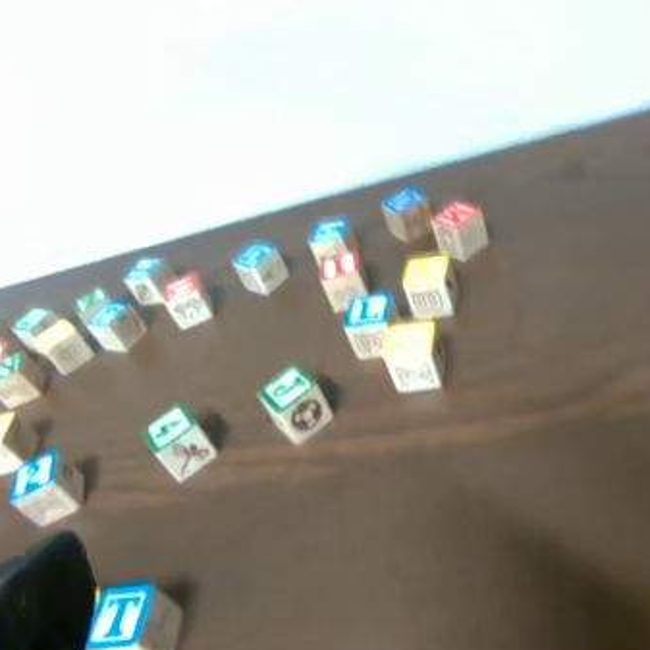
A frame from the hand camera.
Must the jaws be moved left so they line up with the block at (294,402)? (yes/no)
Yes.
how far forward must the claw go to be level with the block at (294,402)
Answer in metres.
0.252 metres.
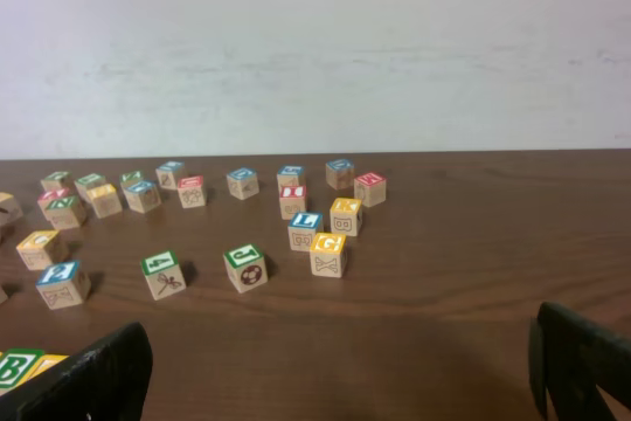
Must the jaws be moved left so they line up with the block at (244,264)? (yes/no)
Yes.
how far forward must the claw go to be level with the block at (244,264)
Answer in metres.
0.219 metres.
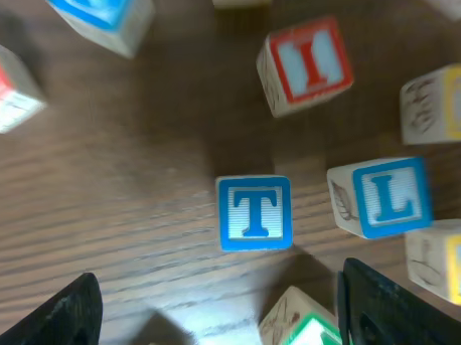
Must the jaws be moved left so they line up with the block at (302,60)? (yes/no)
No.
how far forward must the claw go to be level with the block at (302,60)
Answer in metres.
0.071 metres.
